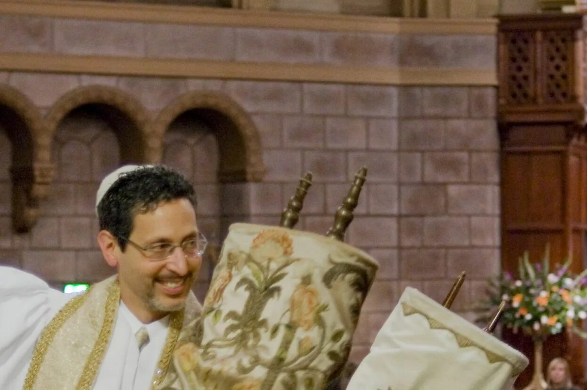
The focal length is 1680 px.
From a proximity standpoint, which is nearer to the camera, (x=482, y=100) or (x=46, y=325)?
(x=46, y=325)

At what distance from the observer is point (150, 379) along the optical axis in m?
2.95

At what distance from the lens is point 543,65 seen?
15498mm

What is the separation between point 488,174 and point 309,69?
75.4 inches

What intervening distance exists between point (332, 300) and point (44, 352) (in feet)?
1.97

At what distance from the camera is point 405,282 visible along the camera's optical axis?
15472 mm

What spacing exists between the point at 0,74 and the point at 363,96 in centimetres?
335

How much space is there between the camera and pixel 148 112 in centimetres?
1485

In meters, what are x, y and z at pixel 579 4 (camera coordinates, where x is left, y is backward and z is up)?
(-2.96, -17.51, 1.97)

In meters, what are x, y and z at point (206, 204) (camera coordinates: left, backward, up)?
(0.79, -15.42, -0.09)

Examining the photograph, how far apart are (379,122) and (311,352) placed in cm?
1306

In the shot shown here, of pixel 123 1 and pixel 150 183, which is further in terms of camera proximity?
pixel 123 1

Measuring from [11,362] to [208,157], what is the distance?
41.4 ft

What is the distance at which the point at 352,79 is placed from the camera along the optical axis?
15.5 metres

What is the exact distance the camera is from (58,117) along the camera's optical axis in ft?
47.8

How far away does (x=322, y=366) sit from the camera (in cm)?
264

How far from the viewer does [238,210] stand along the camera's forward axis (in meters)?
15.2

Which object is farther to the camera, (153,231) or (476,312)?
(476,312)

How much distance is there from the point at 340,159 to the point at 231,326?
12.9 metres

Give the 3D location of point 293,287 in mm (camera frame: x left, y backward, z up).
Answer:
(0, -2648, -146)

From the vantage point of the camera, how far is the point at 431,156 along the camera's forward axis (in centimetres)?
1560
